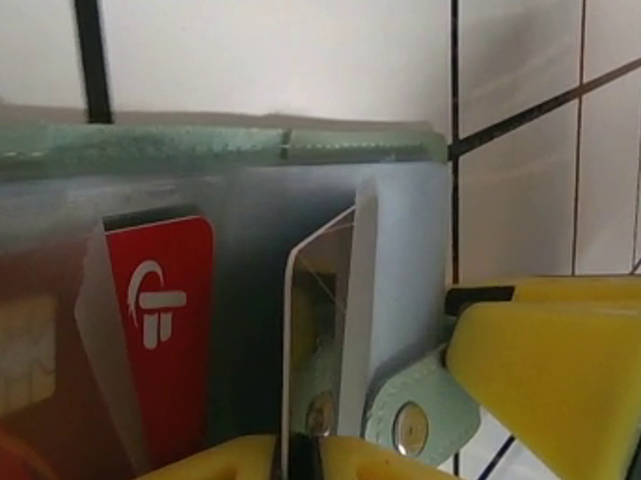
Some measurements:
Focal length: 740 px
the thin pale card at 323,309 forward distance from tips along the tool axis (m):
0.02
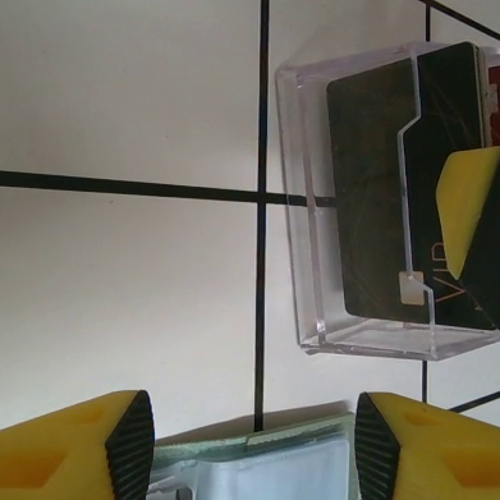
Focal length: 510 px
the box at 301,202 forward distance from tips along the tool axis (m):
0.11
